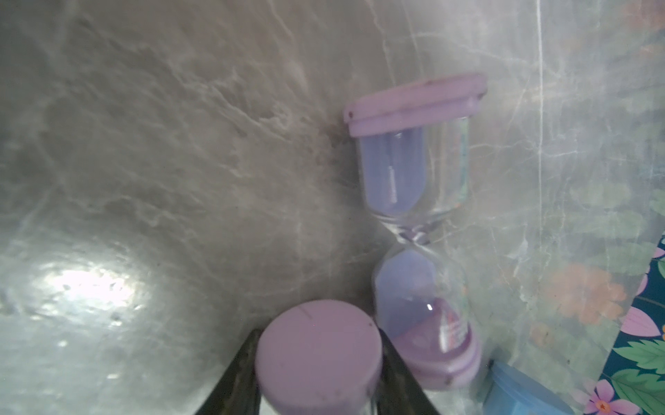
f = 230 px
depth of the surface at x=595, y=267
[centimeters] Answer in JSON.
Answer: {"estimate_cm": 22.6}
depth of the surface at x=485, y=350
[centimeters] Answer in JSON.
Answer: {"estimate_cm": 17.2}
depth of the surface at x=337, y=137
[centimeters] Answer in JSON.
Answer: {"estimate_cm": 9.4}
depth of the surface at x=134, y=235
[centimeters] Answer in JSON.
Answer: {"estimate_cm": 7.3}
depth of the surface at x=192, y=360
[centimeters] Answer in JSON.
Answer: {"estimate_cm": 8.7}
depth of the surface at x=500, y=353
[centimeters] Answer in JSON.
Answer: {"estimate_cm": 18.2}
